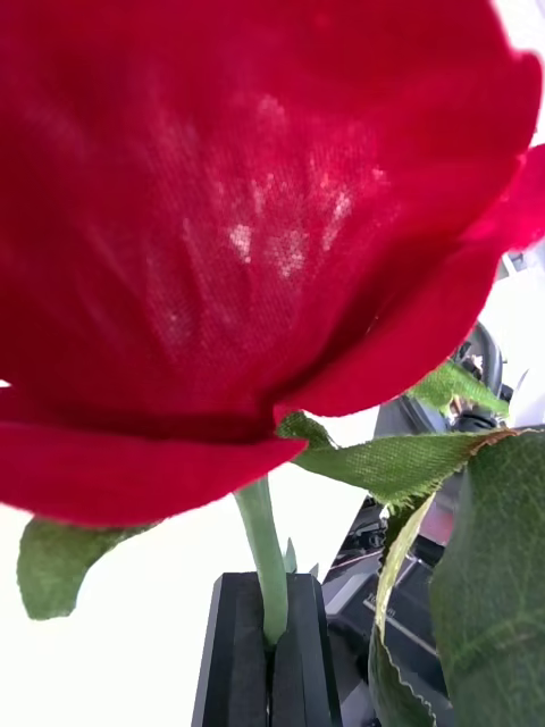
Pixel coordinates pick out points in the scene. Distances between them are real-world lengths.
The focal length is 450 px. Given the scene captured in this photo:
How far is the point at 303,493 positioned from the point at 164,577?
310mm

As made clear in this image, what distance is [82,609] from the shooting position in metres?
0.340

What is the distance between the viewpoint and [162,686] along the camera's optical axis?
370mm

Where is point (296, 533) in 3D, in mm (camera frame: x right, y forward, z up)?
(38, 627, -239)

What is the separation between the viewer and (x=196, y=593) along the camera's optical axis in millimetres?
439

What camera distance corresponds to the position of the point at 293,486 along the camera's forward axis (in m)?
0.667

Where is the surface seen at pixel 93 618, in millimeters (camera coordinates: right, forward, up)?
(-138, 345, -199)

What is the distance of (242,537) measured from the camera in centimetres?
52.8

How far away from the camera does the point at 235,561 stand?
0.501 meters

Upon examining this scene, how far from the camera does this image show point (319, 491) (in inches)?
28.68

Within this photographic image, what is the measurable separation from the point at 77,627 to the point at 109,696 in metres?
0.057

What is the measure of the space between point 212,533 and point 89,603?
0.537 feet

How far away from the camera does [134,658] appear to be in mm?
359

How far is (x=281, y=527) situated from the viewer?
600 millimetres

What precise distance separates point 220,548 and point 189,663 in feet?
0.381

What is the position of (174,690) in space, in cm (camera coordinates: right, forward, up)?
(-8.2, 37.8, -28.0)
